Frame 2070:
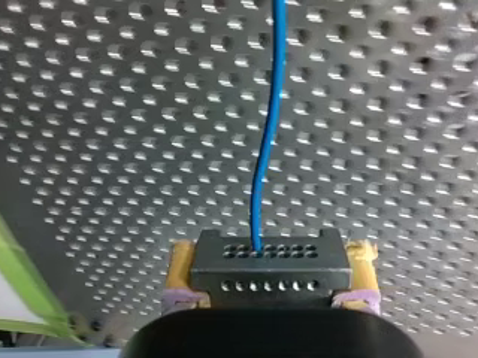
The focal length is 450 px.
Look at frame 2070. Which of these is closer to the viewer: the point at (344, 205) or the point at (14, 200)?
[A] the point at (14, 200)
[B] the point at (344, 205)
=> [B]
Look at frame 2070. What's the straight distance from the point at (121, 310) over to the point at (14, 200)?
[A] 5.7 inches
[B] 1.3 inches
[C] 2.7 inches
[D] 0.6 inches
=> [A]
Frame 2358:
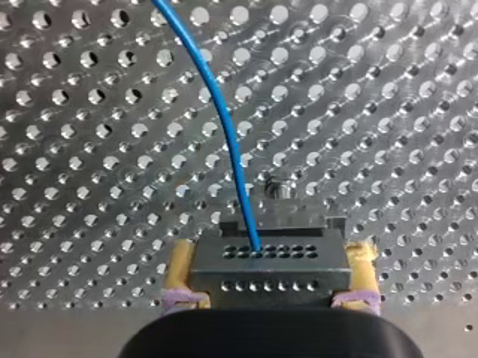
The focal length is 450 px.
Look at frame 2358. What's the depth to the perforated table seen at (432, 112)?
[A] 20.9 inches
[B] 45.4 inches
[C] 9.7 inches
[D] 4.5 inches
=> [C]
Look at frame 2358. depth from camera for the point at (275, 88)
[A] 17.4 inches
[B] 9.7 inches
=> [B]
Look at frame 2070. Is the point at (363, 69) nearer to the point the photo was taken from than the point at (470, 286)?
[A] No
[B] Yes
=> [B]
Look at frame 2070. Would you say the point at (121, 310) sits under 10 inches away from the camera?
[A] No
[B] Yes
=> [A]
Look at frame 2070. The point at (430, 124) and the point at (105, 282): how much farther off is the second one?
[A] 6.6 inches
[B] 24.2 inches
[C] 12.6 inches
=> [A]
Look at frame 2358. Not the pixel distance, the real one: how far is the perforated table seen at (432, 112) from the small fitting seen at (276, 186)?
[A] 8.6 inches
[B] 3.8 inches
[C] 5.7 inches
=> [B]
